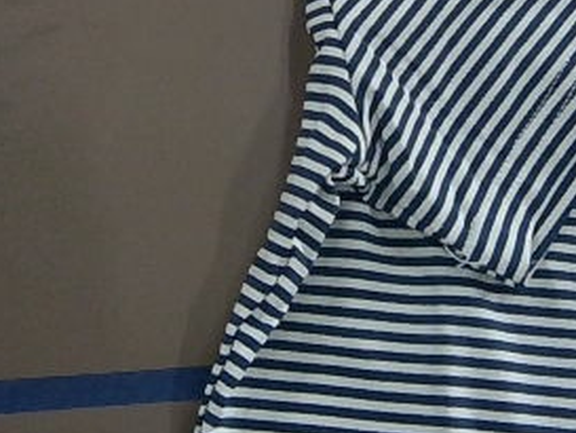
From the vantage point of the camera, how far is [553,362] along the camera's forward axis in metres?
0.32

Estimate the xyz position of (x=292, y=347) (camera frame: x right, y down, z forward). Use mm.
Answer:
(1, 41, 314)

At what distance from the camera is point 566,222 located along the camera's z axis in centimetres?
33.1

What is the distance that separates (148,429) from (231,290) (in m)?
0.05

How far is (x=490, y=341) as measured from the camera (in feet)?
1.05

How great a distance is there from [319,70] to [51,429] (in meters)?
0.14

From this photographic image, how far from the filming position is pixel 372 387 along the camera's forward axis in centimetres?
31.4

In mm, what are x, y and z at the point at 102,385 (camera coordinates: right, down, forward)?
(-57, 52, 311)

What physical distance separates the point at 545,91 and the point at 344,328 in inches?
4.15

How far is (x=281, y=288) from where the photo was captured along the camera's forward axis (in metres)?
0.31

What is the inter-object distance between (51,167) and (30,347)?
0.189 ft

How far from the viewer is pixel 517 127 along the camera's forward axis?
13.02 inches

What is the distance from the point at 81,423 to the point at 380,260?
10.6 centimetres

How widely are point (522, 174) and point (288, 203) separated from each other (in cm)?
8.1

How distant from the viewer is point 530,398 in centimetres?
31.7

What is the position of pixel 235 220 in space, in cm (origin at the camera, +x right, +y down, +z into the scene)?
(-1.7, 0.1, 32.5)

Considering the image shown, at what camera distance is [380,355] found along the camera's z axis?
0.32 meters

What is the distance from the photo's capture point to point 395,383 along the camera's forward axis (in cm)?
31.5
